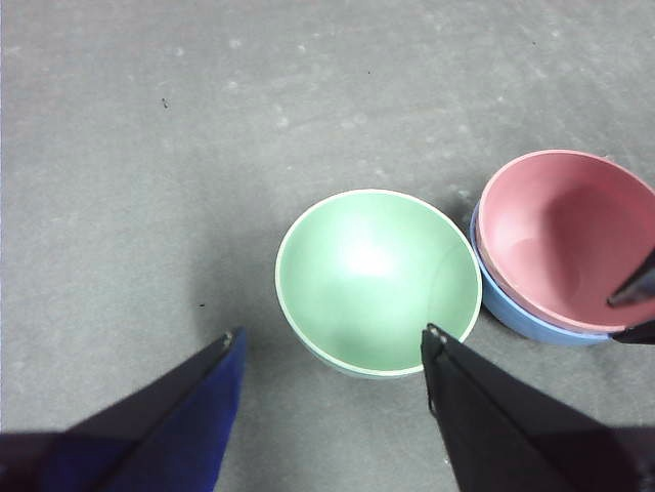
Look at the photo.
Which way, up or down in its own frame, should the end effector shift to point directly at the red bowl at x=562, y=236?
down
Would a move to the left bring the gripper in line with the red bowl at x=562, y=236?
no
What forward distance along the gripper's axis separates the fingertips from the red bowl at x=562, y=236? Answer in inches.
11.3 inches
